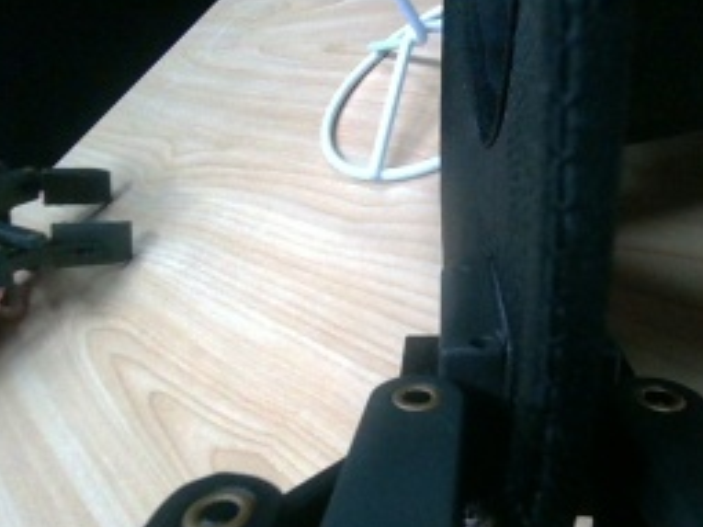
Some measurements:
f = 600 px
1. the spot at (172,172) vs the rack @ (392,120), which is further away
The farther one is the spot at (172,172).
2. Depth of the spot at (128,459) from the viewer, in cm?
Its depth is about 26 centimetres.
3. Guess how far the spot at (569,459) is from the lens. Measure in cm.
Somewhere near 6 centimetres.
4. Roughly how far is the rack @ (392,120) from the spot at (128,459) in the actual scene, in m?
Approximately 0.18 metres.
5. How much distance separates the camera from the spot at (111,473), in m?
Depth: 0.26 metres.
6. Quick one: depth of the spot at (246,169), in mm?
Close to 360 millimetres.
